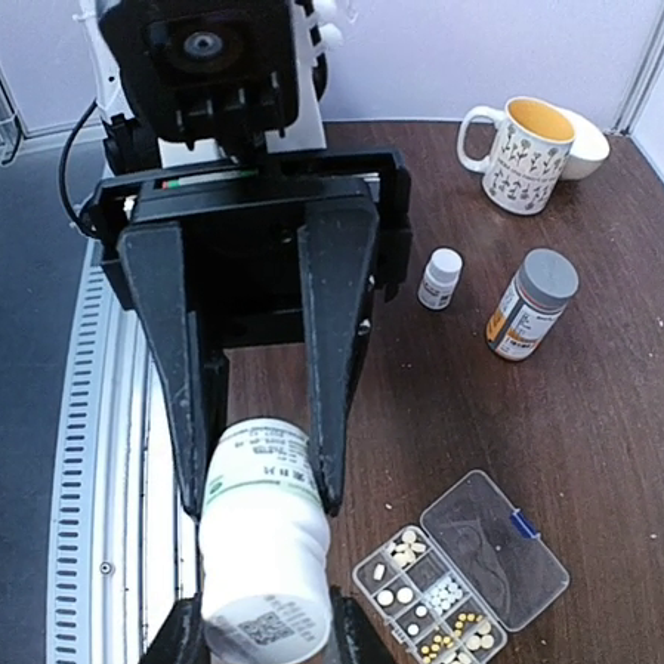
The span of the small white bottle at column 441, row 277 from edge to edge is 4 cm.
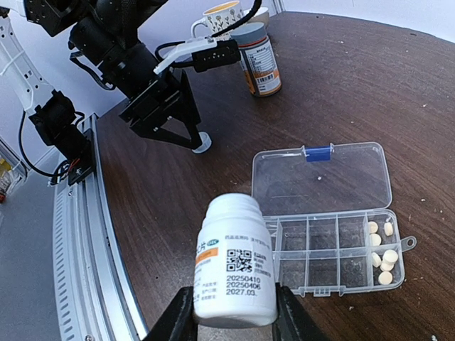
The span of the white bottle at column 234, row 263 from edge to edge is 3 cm.
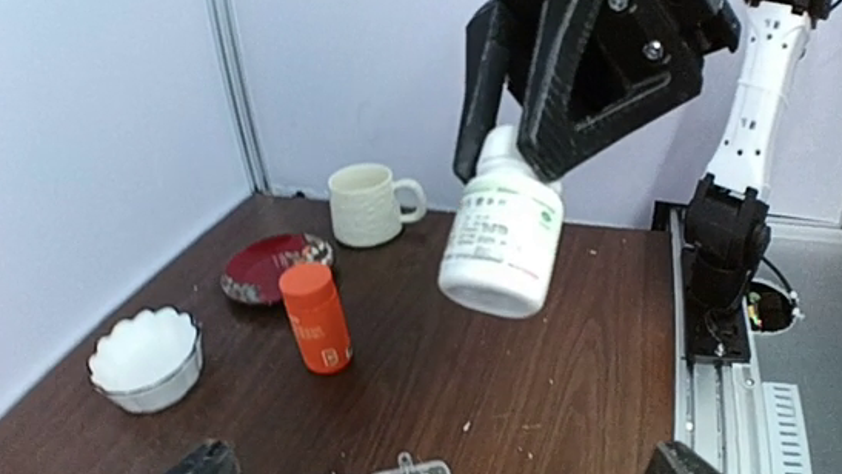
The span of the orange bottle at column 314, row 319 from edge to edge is 5 cm.
